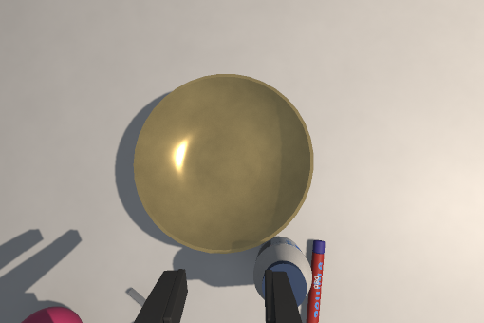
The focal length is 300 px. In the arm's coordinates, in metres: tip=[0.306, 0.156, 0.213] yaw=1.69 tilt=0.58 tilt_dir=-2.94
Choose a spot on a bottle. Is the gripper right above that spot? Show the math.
Bottle: pixel (283, 264)
Going straight down, the gripper lands at: (254, 233)
Gap right in the picture ≈ 0.024 m
Gap up in the picture ≈ -0.013 m
Picture right, in the arm's axes = (cos(yaw), sin(yaw)) = (cos(1.69), sin(1.69)) = (-0.119, 0.993)
Picture up, in the arm's axes = (-sin(yaw), cos(yaw)) = (-0.993, -0.119)
Move = gap right × picture right + gap up × picture up = 0.024 × (-0.119, 0.993) + (-0.013) × (-0.993, -0.119) = (0.010, 0.025) m
Target = tip + move = (0.306, 0.156) + (0.010, 0.025) = (0.316, 0.181) m
Distance to move = √(0.010² + 0.025²) = 0.027 m
Lined up (within 0.02 m)? 0.027 ≥ 0.02, so no
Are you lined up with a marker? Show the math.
Marker: pixel (316, 284)
Going straight down, the gripper lands at: (254, 233)
Gap right in the picture ≈ 0.060 m
Gap up in the picture ≈ -0.049 m
Picture right, in the arm's axes = (cos(yaw), sin(yaw)) = (cos(1.69), sin(1.69)) = (-0.119, 0.993)
Picture up, in the arm's axes = (-sin(yaw), cos(yaw)) = (-0.993, -0.119)
Move = gap right × picture right + gap up × picture up = 0.060 × (-0.119, 0.993) + (-0.049) × (-0.993, -0.119) = (0.042, 0.065) m
Target = tip + move = (0.306, 0.156) + (0.042, 0.065) = (0.348, 0.221) m
Distance to move = √(0.042² + 0.065²) = 0.077 m
Lined up (within 0.02 m)? 0.077 ≥ 0.02, so no
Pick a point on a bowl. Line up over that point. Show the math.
Bowl: pixel (223, 163)
Going straight down, the gripper lands at: (254, 233)
Gap right in the picture ≈ -0.036 m
Gap up in the picture ≈ 0.072 m
Picture right, in the arm's axes = (cos(yaw), sin(yaw)) = (cos(1.69), sin(1.69)) = (-0.119, 0.993)
Picture up, in the arm's axes = (-sin(yaw), cos(yaw)) = (-0.993, -0.119)
Move = gap right × picture right + gap up × picture up = -0.036 × (-0.119, 0.993) + 0.072 × (-0.993, -0.119) = (-0.067, -0.044) m
Target = tip + move = (0.306, 0.156) + (-0.067, -0.044) = (0.239, 0.112) m
Distance to move = √((-0.067)² + (-0.044)²) = 0.080 m
Lined up already (within 0.02 m)? 0.080 ≥ 0.02, so no
